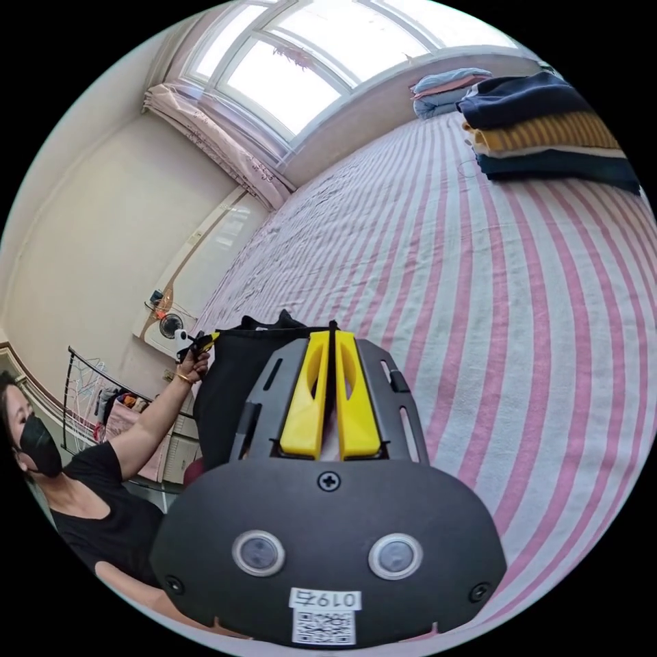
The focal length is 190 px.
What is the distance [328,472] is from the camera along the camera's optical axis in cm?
4.7

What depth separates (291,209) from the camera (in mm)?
1377

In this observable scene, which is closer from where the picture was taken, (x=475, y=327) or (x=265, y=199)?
(x=475, y=327)

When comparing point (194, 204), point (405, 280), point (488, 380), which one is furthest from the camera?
point (194, 204)

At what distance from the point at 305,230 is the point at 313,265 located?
35.1 cm

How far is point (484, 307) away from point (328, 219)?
0.602 m

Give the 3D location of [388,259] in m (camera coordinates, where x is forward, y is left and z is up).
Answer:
(0.285, -0.092, 0.116)

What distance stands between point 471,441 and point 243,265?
1.704 meters

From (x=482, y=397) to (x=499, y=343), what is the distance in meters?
0.049

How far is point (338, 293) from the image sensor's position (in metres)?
0.337

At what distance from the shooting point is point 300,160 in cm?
156.4

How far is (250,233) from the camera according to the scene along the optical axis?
2.002 metres

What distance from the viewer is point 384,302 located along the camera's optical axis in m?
0.248

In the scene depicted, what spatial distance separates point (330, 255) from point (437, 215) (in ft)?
0.859

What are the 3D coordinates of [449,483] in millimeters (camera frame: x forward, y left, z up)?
(40, -36, -45)

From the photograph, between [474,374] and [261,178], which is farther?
[261,178]

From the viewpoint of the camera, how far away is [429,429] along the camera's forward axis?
0.138 metres

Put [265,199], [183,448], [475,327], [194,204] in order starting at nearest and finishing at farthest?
[475,327] < [183,448] < [194,204] < [265,199]

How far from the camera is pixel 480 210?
7.65 inches

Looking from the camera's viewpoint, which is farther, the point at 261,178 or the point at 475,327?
the point at 261,178

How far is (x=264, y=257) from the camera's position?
41.26 inches

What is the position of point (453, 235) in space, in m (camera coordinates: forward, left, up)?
(0.212, -0.169, 0.133)

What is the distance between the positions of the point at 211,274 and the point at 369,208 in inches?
75.80
